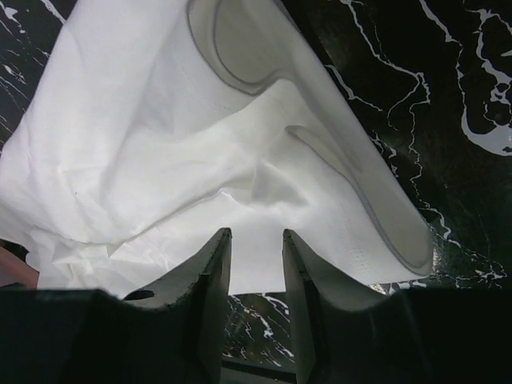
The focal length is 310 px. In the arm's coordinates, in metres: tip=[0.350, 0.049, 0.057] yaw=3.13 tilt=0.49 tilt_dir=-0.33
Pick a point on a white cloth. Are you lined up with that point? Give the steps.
White cloth: pixel (145, 170)
Spot straight below the gripper: (282, 196)
Gap right in the picture ≈ -0.102 m
Gap up in the picture ≈ -0.014 m, after correcting for the viewing angle (in raw pixels, the point is above the landing spot)
Picture right, in the arm's axes = (cos(yaw), sin(yaw)) = (cos(3.13), sin(3.13)) = (-1.000, 0.012)
Picture up, in the arm's axes = (-sin(yaw), cos(yaw)) = (-0.012, -1.000)
Move = gap right × picture right + gap up × picture up = -0.102 × (-1.000, 0.012) + (-0.014) × (-0.012, -1.000) = (0.102, 0.013) m
New position = tip + move = (0.350, 0.049) + (0.102, 0.013) = (0.452, 0.062) m
Length of the move = √(0.102² + 0.013²) = 0.103 m
Lined up (within 0.02 m)? 0.103 ≥ 0.02, so no
